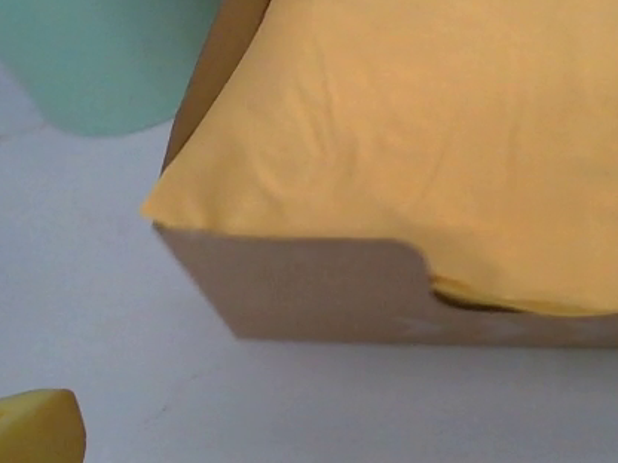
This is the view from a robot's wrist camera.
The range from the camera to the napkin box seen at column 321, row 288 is 14.3cm.
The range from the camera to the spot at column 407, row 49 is 17.5cm.
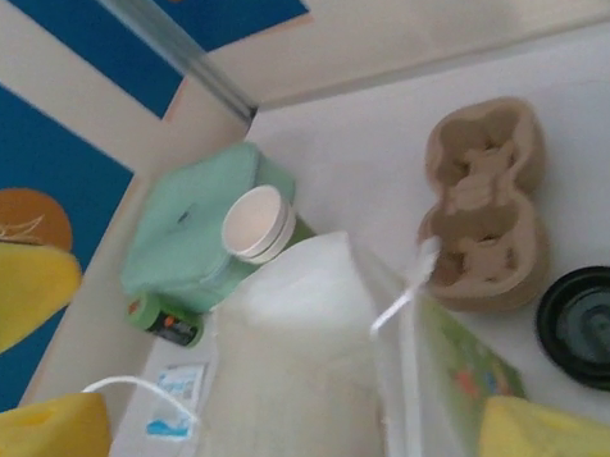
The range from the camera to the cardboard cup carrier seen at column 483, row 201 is 46.1cm.
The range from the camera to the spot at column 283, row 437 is 33.6cm.
